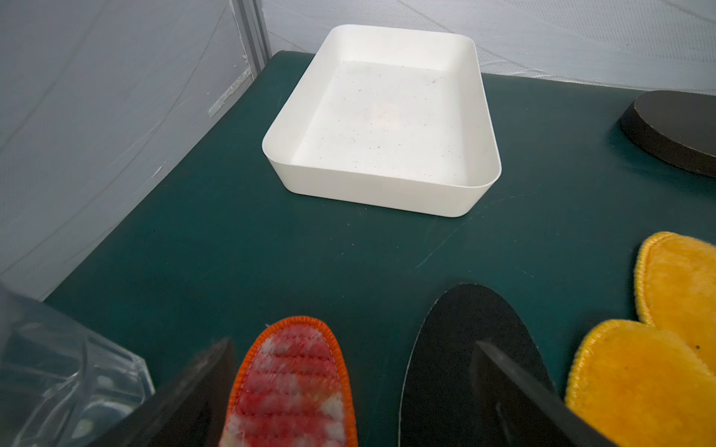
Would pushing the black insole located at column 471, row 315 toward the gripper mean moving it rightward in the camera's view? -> no
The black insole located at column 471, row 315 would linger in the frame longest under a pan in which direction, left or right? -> right
